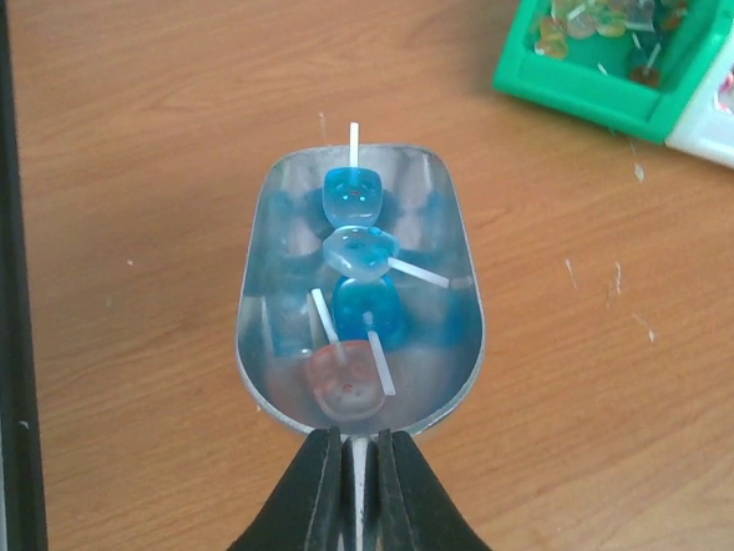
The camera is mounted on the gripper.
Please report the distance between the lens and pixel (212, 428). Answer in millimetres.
279 mm.
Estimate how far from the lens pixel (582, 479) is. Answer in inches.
10.5 in.
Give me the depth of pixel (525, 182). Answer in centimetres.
34.3 cm.
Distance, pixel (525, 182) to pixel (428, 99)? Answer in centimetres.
9.9 cm.
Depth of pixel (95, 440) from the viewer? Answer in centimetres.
27.7 cm.
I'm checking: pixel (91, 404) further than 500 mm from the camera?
Nope.
